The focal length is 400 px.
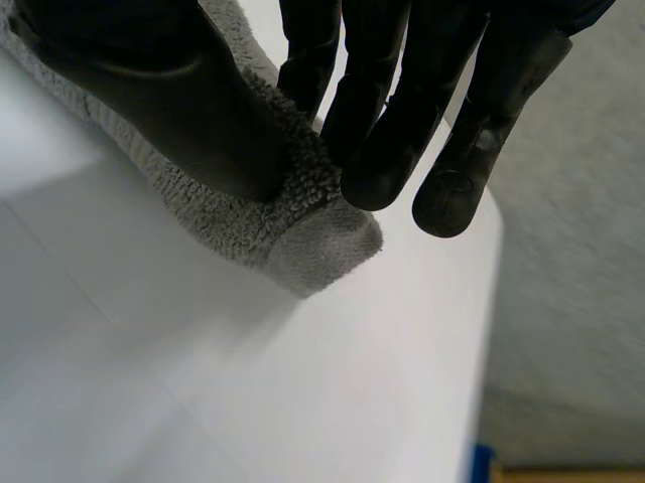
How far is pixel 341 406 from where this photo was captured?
0.214 m

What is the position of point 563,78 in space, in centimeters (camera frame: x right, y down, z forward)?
(31.0, -20.2, 49.7)

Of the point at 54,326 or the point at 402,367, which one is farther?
the point at 402,367

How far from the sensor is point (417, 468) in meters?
0.251

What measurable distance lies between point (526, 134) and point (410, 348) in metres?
0.409

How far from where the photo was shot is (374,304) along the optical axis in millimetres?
268

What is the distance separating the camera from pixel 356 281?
0.261 m

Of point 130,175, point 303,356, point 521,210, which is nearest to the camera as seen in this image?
point 130,175

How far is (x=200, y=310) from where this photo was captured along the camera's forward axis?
0.559ft

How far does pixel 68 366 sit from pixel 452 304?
1.002ft

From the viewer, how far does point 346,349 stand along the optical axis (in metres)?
0.232

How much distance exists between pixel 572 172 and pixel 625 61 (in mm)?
142

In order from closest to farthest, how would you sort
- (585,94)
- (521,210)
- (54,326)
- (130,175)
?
(54,326) < (130,175) < (585,94) < (521,210)

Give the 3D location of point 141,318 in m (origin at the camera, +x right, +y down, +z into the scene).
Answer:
(-0.068, 0.031, 0.152)

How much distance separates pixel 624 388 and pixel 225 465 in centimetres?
76.4

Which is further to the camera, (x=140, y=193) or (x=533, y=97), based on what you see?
(x=533, y=97)

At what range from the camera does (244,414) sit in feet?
0.558

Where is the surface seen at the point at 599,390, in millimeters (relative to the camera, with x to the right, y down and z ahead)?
(488, 266, 684)

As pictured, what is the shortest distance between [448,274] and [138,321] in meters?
0.294

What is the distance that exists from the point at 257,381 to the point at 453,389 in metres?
0.194

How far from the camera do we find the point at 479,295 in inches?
16.30

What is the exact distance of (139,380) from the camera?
0.473ft

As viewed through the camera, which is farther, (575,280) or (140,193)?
(575,280)
